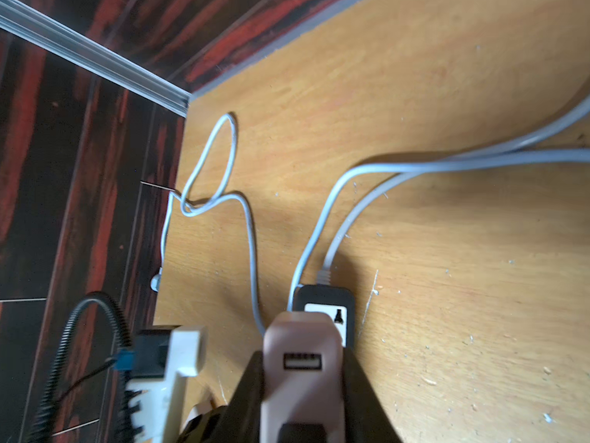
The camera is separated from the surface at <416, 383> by 19 centimetres.
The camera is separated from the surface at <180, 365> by 18 centimetres.
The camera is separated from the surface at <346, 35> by 28 centimetres.
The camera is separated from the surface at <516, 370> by 16 centimetres.
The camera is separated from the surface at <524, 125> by 17 centimetres.
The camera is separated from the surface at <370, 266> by 23 centimetres.
